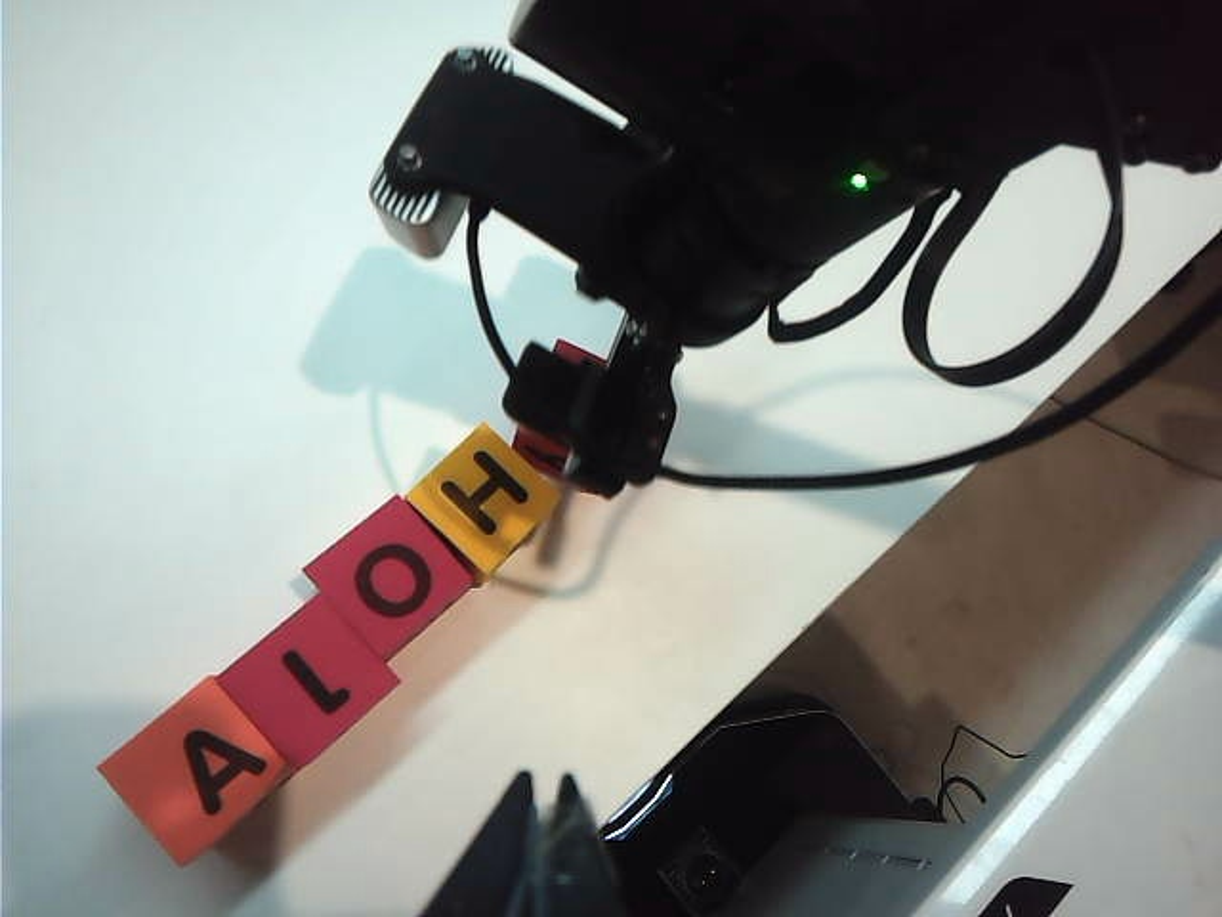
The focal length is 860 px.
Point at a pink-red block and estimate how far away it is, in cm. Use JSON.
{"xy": [312, 677], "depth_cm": 36.1}
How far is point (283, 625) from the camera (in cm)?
36.2
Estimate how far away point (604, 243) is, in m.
0.273
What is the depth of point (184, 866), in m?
0.376
